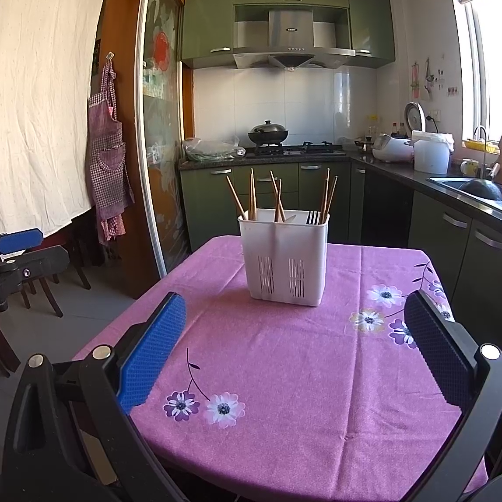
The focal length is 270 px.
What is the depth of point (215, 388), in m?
0.291
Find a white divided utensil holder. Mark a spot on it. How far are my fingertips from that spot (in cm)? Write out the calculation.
Where the fingertips would meet: pixel (293, 296), depth ≈ 12.9 cm
White divided utensil holder: pixel (285, 254), depth ≈ 42.9 cm
Forward = object depth − fingertip depth = 42.9 − 12.9 = 30.0 cm
Right of the fingertips ≈ -1.1 cm
Down from the fingertips ≈ 1.5 cm
Total distance = √(forward² + right² + down²) = √(30.0² + (-1.1)² + 1.5²) = 30.1 cm
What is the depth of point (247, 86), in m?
2.167
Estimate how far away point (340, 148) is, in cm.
230.8
